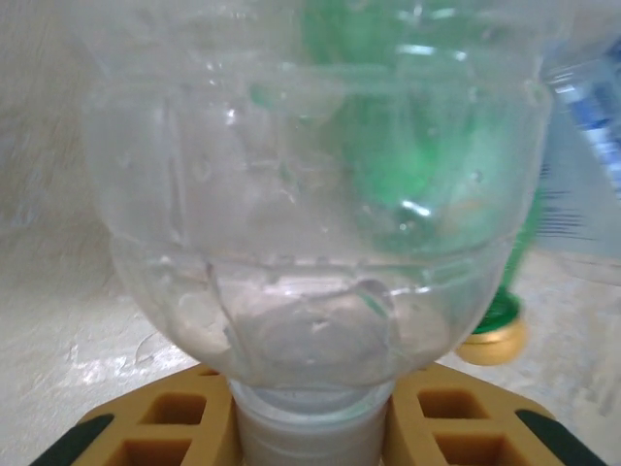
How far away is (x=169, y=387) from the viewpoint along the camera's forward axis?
72 millimetres

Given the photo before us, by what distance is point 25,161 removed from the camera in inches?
5.12

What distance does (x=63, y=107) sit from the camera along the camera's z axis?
0.431ft

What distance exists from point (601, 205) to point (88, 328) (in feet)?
0.658

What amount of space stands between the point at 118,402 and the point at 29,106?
0.113 metres

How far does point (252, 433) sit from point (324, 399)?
0.044ft

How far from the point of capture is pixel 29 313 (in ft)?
0.444

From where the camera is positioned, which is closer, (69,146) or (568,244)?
(69,146)

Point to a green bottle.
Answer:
[417,147]

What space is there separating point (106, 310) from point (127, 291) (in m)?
0.011

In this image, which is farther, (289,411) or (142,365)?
(142,365)

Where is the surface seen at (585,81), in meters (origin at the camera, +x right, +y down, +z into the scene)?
(0.095, -0.051, 0.128)

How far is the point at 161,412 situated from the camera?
0.218 ft

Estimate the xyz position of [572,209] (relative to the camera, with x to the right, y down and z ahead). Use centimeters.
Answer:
(10.9, -0.9, 15.3)

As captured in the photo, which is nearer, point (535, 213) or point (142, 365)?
point (142, 365)

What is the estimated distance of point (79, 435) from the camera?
58 millimetres

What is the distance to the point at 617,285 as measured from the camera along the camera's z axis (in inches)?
8.80

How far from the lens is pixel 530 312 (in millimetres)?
205

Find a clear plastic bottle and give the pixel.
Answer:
(311, 223)
